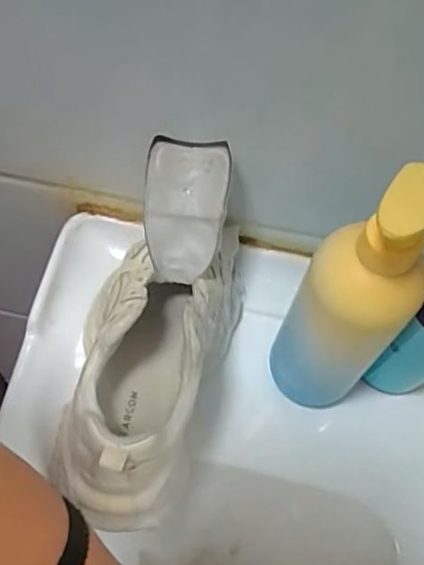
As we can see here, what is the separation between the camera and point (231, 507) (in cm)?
51.1

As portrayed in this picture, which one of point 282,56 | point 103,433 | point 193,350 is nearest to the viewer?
point 103,433

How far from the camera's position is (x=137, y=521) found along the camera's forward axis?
42.5 cm

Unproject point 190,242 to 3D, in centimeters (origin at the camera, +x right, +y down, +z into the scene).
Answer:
(-1.8, -2.9, 46.5)

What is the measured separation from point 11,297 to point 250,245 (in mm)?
349

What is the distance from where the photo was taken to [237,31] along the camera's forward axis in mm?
438

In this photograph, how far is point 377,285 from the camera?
38.0cm

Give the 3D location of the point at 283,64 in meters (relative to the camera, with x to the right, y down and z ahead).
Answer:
(0.051, -0.159, 0.469)

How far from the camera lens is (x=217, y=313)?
1.580ft

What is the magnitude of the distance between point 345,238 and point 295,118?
6.48 inches

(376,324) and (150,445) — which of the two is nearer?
(150,445)

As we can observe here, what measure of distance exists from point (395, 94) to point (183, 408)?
297 mm

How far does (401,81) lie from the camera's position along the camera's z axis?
0.49m

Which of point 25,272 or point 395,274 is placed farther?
point 25,272

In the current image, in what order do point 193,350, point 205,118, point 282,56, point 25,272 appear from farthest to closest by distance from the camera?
point 25,272, point 205,118, point 282,56, point 193,350

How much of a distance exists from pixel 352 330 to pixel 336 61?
0.668 feet

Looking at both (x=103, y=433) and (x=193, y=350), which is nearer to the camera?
(x=103, y=433)

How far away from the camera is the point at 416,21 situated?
44.9 cm

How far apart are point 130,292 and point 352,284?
159 millimetres

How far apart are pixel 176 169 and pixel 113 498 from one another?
0.813ft

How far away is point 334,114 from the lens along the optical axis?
509mm

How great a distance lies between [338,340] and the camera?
0.43 m

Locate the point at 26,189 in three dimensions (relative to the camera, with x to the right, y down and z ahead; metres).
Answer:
(-0.169, -0.083, 0.545)
